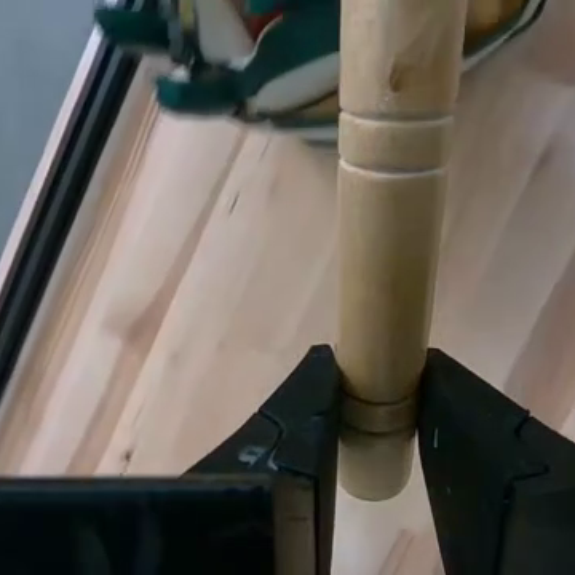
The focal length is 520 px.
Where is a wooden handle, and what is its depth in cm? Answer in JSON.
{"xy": [400, 32], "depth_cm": 6.6}
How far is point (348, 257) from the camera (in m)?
0.083
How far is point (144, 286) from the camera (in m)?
0.370
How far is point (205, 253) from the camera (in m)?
0.361
